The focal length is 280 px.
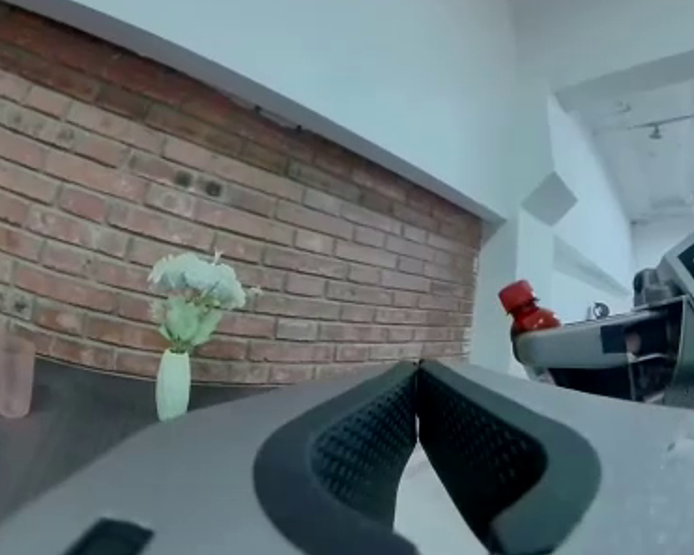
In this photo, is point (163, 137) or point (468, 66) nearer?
point (163, 137)

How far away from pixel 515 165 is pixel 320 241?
930mm

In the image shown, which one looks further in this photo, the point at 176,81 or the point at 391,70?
the point at 391,70

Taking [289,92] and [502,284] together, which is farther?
[502,284]

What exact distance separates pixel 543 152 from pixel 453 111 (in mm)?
459

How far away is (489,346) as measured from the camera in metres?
1.113

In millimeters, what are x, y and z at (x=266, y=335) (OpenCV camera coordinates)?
(-204, 148, 748)

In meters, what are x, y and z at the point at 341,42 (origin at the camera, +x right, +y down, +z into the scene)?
(-0.050, -0.636, 0.624)

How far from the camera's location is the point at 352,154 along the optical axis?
83.2 cm

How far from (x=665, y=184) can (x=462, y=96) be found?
13.792 feet

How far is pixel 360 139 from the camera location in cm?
69.9

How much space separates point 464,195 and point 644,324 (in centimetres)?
90.2

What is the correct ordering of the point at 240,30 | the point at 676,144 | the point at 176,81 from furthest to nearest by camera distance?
the point at 676,144 → the point at 176,81 → the point at 240,30

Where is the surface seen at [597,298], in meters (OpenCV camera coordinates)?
(2.859, 0.386, 2.536)

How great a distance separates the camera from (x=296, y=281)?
2.551 ft

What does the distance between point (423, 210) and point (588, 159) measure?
89.83 inches

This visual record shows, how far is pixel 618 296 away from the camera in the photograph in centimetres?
307.7

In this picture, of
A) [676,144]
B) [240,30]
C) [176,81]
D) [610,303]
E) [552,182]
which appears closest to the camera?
[240,30]

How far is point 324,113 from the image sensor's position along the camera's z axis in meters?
0.629

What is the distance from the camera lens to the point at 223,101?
62.8cm

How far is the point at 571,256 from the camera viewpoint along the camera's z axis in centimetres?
169.3

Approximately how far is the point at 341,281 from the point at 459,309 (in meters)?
0.574

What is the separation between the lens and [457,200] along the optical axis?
0.987 m
